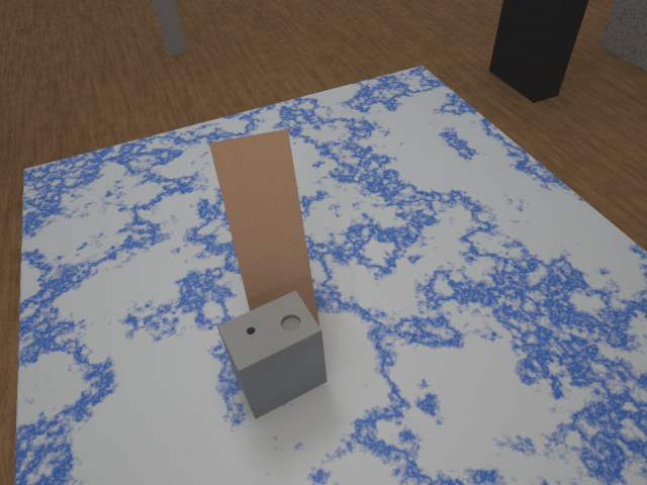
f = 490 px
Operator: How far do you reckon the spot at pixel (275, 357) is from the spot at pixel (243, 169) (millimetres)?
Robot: Approximately 139 millimetres
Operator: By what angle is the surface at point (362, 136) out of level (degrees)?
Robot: Approximately 0 deg
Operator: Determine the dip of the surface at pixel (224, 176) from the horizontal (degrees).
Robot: Approximately 72 deg
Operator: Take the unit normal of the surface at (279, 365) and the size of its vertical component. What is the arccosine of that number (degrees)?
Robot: Approximately 90 deg
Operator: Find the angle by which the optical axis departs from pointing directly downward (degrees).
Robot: Approximately 44 deg
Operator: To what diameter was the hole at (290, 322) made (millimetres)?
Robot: Approximately 15 millimetres
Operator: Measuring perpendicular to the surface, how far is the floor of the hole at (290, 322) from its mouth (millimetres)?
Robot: Approximately 4 millimetres
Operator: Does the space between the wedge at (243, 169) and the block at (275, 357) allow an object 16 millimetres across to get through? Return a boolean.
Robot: False
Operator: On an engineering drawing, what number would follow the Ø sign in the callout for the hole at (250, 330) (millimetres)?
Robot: Approximately 6 millimetres
